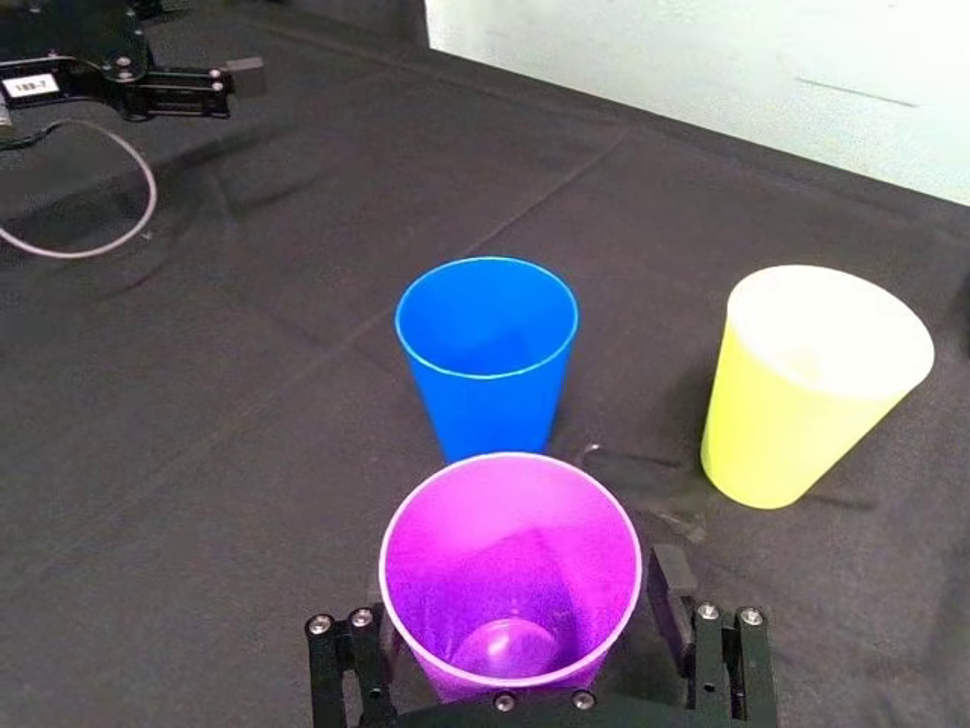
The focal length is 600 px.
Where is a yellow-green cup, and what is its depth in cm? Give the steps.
Pixel: (823, 349)
Edge pixels: (701, 455), (877, 286)
Apparent size = √((877 - 701)² + (455 - 286)²) = 244 px
True size ≈ 9.0 cm
Distance from the camera = focal length · true size / apparent size = 600 · 9.0 / 244 = 22.1 cm
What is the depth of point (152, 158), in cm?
47.1
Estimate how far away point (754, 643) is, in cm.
14.2
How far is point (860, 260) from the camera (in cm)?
35.2
